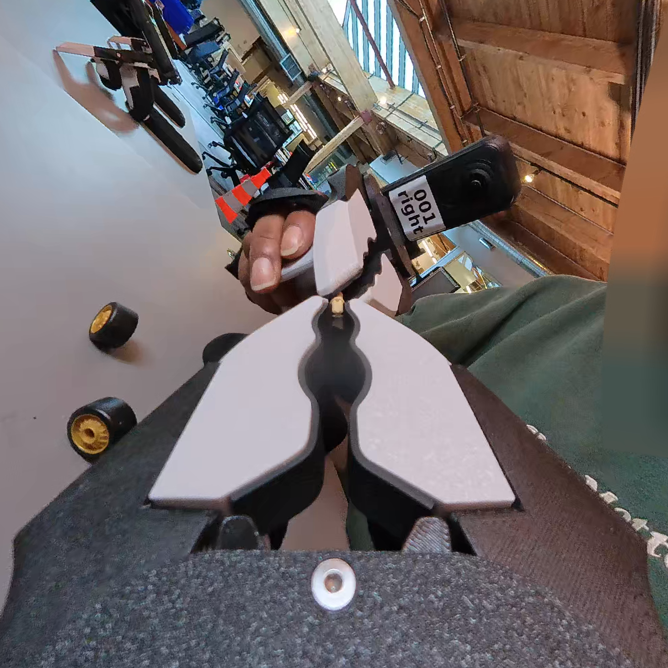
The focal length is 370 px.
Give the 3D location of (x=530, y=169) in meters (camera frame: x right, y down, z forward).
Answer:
(2.492, -2.074, 4.608)

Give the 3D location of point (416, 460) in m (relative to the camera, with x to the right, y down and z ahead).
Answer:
(0.016, 0.024, 0.070)

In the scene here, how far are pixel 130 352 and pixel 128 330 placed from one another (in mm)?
25

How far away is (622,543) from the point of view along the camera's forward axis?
5.7cm

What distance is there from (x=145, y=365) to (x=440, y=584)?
0.735ft

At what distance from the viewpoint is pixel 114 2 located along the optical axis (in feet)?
6.548

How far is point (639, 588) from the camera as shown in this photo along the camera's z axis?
2.07 inches

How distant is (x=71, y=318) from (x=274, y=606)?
0.705ft

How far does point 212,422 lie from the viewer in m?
0.078

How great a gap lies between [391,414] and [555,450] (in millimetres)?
239

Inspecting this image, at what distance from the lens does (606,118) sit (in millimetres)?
3323

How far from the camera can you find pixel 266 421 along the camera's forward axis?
0.078m

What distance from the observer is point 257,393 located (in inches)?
3.34

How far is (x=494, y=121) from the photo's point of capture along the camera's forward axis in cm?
473.8

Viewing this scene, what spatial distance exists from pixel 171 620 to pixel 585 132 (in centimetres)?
490.6

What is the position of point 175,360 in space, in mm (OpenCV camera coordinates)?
(-110, 18, 257)

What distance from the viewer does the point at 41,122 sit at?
1.039ft

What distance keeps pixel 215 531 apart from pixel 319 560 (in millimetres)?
19
